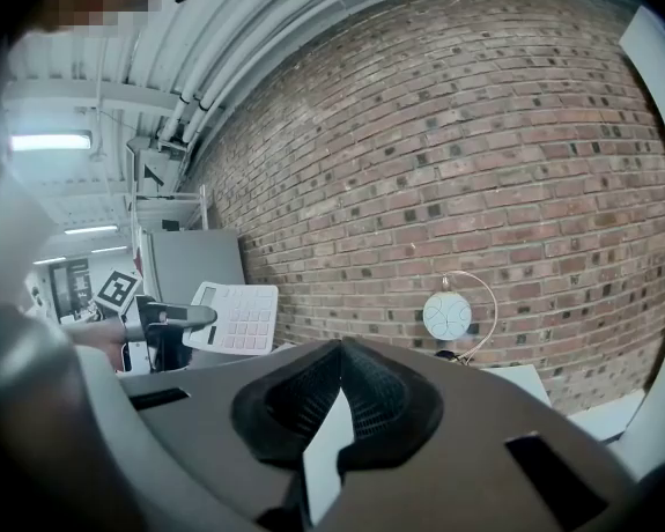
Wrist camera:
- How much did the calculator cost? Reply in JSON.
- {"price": null, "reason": "can't tell from the photo"}
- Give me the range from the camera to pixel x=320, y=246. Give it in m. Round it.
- 0.76 m.
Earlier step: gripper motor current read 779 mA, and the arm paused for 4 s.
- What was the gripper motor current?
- The gripper motor current was 779 mA.
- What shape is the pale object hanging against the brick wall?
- It is round.
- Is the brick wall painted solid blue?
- No, the bricks are reddish-brown with some dark ones.
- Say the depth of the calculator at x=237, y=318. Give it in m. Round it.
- 0.26 m.
